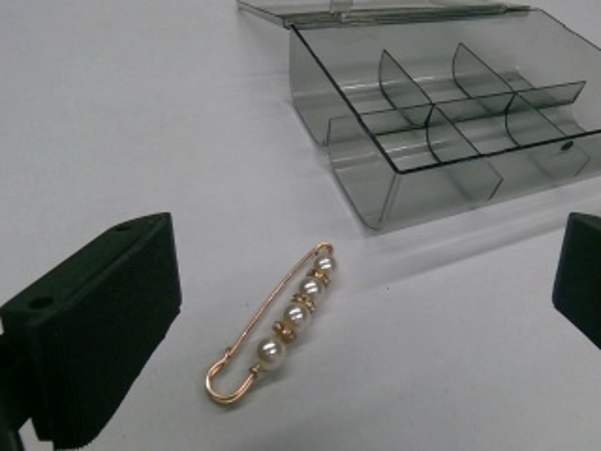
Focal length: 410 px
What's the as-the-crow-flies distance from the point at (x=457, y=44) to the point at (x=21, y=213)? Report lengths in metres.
0.268
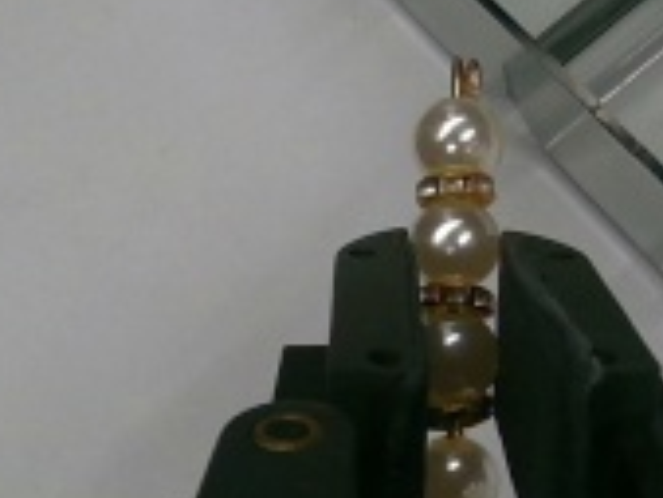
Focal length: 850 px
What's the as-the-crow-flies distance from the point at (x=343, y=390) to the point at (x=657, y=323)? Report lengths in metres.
0.112
